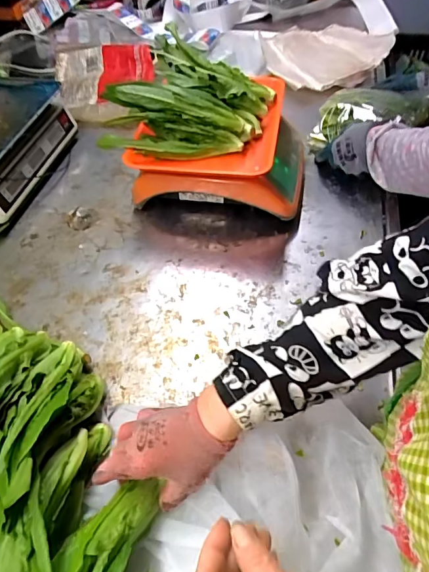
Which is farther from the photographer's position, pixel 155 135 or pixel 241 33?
pixel 241 33

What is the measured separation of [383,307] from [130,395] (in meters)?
0.331

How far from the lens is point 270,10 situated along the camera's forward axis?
117.3 cm

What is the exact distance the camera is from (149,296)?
60.3 cm

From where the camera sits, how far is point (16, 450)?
364mm

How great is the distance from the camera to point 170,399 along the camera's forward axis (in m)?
0.505

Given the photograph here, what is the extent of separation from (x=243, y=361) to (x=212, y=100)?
1.376 feet

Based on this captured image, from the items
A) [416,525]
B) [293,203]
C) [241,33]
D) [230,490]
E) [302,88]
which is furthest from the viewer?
[241,33]

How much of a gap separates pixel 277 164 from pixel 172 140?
0.189 metres

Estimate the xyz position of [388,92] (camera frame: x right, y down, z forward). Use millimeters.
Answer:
(330, -366, 754)

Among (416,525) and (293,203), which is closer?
(416,525)

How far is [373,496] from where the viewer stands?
14.50 inches

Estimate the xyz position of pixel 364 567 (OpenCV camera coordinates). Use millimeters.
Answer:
(129, 242, 338)

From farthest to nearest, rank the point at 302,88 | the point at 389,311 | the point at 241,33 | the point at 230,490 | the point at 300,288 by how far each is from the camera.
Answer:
the point at 241,33 > the point at 302,88 > the point at 300,288 > the point at 230,490 > the point at 389,311

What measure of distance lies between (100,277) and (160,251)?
0.106m

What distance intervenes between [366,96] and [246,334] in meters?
0.530

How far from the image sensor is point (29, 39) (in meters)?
1.162

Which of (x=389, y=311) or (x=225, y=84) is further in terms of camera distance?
(x=225, y=84)

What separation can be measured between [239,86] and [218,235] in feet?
0.775

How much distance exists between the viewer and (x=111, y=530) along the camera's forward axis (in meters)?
0.363

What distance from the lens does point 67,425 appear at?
426 millimetres

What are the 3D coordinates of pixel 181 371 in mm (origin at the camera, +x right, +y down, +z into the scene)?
(-45, 115, 530)

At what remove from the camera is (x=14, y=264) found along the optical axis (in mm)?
653
